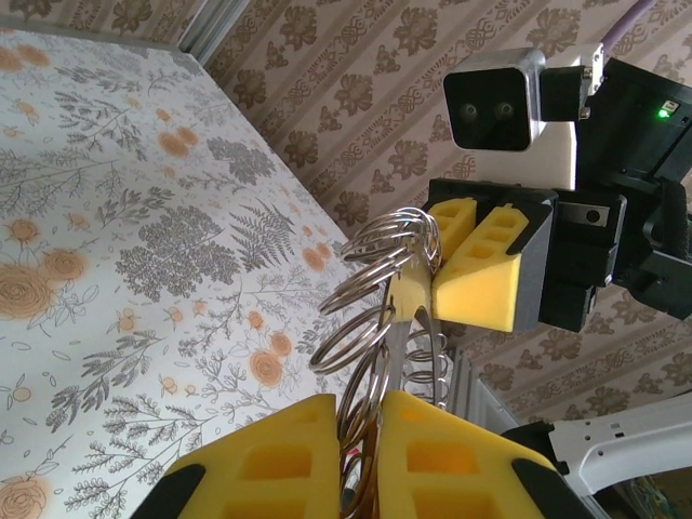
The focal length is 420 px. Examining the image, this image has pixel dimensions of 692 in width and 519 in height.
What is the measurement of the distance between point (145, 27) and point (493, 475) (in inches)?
30.48

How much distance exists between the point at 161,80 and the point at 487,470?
0.673 metres

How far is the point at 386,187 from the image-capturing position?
74.1 cm

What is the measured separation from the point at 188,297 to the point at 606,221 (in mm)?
357

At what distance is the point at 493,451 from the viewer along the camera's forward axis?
0.215ft

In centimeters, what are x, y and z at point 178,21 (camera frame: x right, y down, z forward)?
(-28.0, -39.2, 68.4)

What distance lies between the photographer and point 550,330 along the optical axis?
74.1 cm

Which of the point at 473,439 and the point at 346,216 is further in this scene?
the point at 346,216

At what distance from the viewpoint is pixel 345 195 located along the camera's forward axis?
771 mm

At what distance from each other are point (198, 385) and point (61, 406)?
10.5 centimetres

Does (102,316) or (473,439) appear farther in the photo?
(102,316)

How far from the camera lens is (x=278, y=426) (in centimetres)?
7.5

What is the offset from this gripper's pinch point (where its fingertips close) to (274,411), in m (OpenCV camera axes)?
(-0.075, 0.112, 0.314)

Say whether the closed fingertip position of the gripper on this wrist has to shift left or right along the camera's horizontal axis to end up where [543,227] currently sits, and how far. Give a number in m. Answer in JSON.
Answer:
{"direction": "right", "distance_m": 0.080}

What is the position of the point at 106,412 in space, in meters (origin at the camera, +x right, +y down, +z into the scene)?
(-0.175, 0.109, 0.299)

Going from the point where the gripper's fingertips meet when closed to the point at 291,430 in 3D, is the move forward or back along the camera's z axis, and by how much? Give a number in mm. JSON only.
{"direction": "back", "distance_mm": 20}

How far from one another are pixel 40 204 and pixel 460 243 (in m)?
0.354

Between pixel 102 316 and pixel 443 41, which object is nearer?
pixel 102 316

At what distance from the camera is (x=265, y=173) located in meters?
0.660

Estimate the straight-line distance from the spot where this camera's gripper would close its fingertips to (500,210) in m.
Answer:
0.134

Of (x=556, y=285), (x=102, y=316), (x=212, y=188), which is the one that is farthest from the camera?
(x=212, y=188)

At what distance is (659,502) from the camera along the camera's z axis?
1.951 ft

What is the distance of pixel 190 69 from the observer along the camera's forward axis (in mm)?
679

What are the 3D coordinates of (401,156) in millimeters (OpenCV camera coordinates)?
(88, -176, 714)

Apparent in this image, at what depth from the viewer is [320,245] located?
2.155ft

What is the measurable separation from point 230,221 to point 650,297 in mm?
436

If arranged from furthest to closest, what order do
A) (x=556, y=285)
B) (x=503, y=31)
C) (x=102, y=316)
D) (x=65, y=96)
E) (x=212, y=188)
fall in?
(x=503, y=31) → (x=212, y=188) → (x=65, y=96) → (x=102, y=316) → (x=556, y=285)
